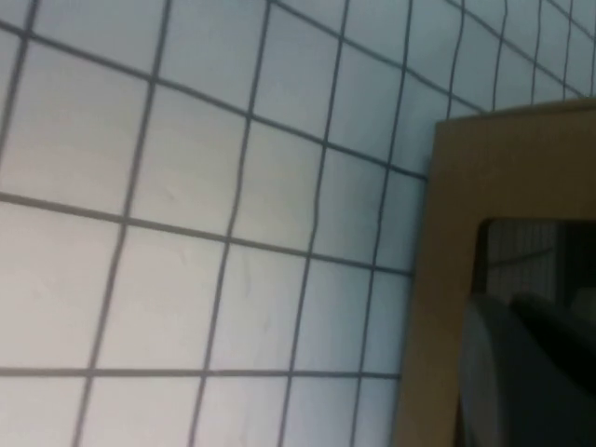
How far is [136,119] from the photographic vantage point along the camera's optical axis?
186mm

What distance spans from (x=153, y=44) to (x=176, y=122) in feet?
0.09

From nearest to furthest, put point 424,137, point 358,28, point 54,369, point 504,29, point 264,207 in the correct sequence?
point 54,369
point 264,207
point 358,28
point 424,137
point 504,29

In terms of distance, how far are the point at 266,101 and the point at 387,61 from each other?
8.1 cm

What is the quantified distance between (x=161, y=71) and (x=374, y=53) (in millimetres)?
115

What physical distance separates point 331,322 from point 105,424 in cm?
10.2

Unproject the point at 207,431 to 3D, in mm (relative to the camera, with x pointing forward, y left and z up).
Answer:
(200, 30, -71)

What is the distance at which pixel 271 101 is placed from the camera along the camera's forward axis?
224mm

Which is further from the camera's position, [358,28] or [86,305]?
[358,28]

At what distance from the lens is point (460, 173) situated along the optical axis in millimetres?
263

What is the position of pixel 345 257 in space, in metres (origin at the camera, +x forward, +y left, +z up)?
(0.249, -0.024, -0.012)

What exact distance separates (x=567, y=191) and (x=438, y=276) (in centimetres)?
6.5

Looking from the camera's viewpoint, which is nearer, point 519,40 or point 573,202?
point 573,202

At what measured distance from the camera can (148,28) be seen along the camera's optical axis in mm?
190

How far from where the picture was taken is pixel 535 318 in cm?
9.8

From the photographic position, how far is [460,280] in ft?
0.83

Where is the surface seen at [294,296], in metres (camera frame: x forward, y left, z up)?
(0.229, -0.002, -0.027)

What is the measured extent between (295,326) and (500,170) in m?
0.11

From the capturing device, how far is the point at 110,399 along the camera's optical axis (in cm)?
17.8

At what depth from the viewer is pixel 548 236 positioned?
0.775 feet

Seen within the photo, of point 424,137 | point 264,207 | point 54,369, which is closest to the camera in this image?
point 54,369

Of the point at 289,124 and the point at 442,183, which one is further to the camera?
the point at 442,183

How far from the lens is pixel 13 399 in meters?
0.16
